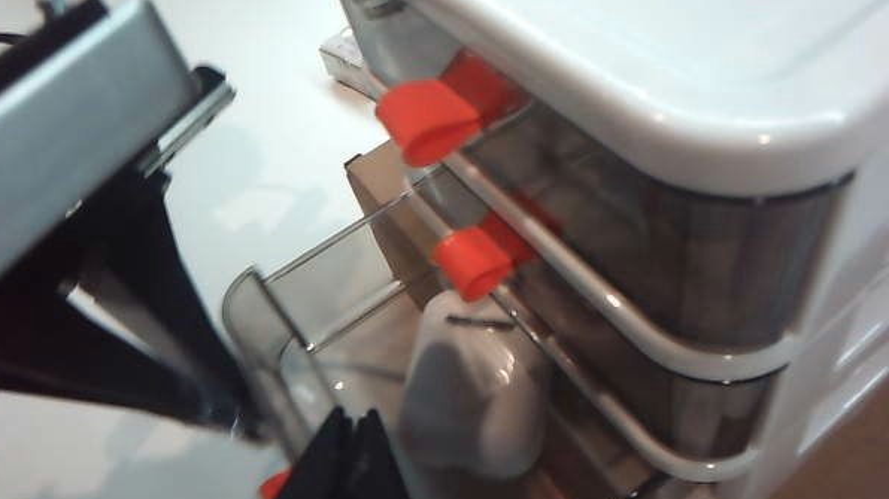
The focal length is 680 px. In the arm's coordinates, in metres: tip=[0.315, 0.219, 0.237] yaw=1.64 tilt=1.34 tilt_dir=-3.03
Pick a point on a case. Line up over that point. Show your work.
Case: at (476, 399)
Going straight down, the gripper lands: below the picture
Error right in the picture ≈ 0.007 m
Error up in the picture ≈ 0.054 m
Picture right, in the arm's axes = (cos(yaw), sin(yaw)) = (cos(1.64), sin(1.64)) = (-0.069, 0.998)
Picture up, in the arm's axes = (-sin(yaw), cos(yaw)) = (-0.998, -0.069)
Move = error right × picture right + error up × picture up = 0.007 × (-0.069, 0.998) + 0.054 × (-0.998, -0.069) = (-0.054, 0.003) m
New position = tip + move = (0.315, 0.219) + (-0.054, 0.003) = (0.261, 0.222) m
Distance to move = √((-0.054)² + 0.003²) = 0.054 m
Lined up already (within 0.02 m)? 0.054 ≥ 0.02, so no
